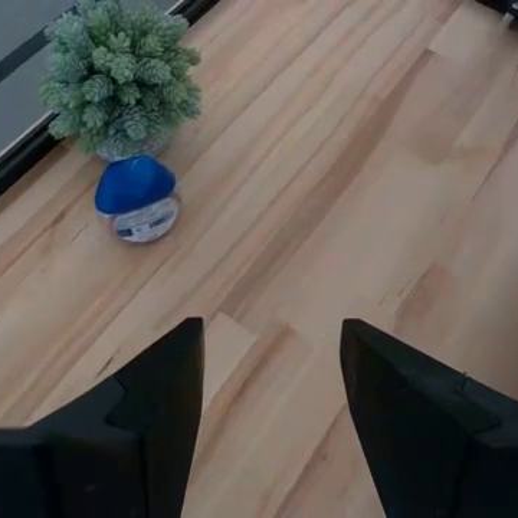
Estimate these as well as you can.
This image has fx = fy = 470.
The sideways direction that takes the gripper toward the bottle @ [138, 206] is left.
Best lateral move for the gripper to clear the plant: right.
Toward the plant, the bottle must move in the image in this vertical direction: up.
